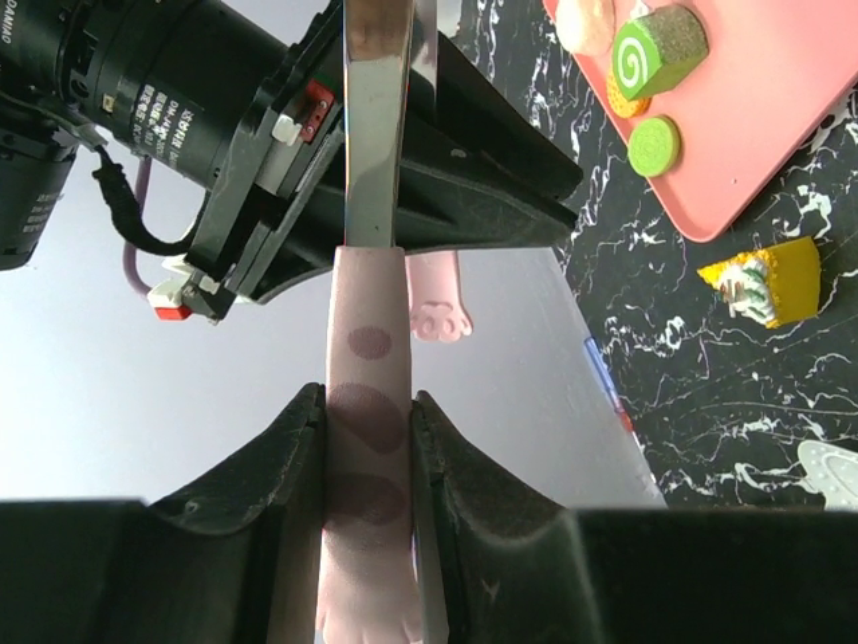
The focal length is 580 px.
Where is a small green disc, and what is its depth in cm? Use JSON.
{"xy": [654, 145], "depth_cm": 43.2}
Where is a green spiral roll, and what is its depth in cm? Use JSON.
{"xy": [654, 50], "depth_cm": 36.6}
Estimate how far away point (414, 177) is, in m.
0.172
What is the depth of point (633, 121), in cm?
46.5
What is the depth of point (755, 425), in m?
0.438
